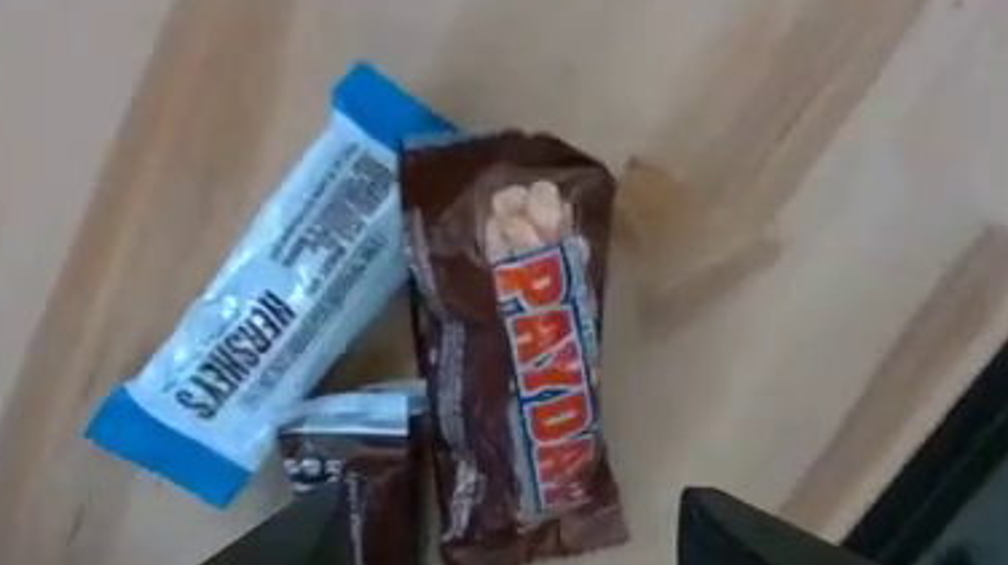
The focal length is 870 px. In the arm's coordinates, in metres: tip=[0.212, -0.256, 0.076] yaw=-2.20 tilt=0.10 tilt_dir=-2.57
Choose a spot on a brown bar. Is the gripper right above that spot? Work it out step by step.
Brown bar: at (518, 338)
Spot straight below the gripper: (466, 360)
Gap right in the image ≈ 0.009 m
Gap up in the image ≈ 0.004 m
Image right, in the arm's axes = (cos(yaw), sin(yaw)) = (cos(-2.20), sin(-2.20)) = (-0.589, -0.808)
Image up, in the arm's axes = (-sin(yaw), cos(yaw)) = (0.808, -0.589)
Move = gap right · image right + gap up · image up = 0.009 · (-0.589, -0.808) + 0.004 · (0.808, -0.589) = (-0.002, -0.010) m
New position = tip + move = (0.212, -0.256) + (-0.002, -0.010) = (0.210, -0.266) m
Distance to move = √((-0.002)² + (-0.010)²) = 0.010 m
Lined up (within 0.02 m)? 0.010 < 0.02, so yes
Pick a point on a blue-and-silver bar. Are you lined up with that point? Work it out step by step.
Blue-and-silver bar: at (261, 287)
Spot straight below the gripper: (466, 360)
Gap right in the image ≈ -0.038 m
Gap up in the image ≈ 0.011 m
Image right, in the arm's axes = (cos(yaw), sin(yaw)) = (cos(-2.20), sin(-2.20)) = (-0.589, -0.808)
Image up, in the arm's axes = (-sin(yaw), cos(yaw)) = (0.808, -0.589)
Move = gap right · image right + gap up · image up = -0.038 · (-0.589, -0.808) + 0.011 · (0.808, -0.589) = (0.031, 0.024) m
New position = tip + move = (0.212, -0.256) + (0.031, 0.024) = (0.243, -0.232) m
Distance to move = √(0.031² + 0.024²) = 0.039 m
Lined up (within 0.02 m)? 0.039 ≥ 0.02, so no
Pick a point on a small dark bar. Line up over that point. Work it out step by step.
Small dark bar: at (379, 526)
Spot straight below the gripper: (466, 360)
Gap right in the image ≈ -0.017 m
Gap up in the image ≈ -0.041 m
Image right, in the arm's axes = (cos(yaw), sin(yaw)) = (cos(-2.20), sin(-2.20)) = (-0.589, -0.808)
Image up, in the arm's axes = (-sin(yaw), cos(yaw)) = (0.808, -0.589)
Move = gap right · image right + gap up · image up = -0.017 · (-0.589, -0.808) + (-0.041) · (0.808, -0.589) = (-0.023, 0.038) m
New position = tip + move = (0.212, -0.256) + (-0.023, 0.038) = (0.189, -0.218) m
Distance to move = √((-0.023)² + 0.038²) = 0.044 m
Already lined up (within 0.02 m)? 0.044 ≥ 0.02, so no
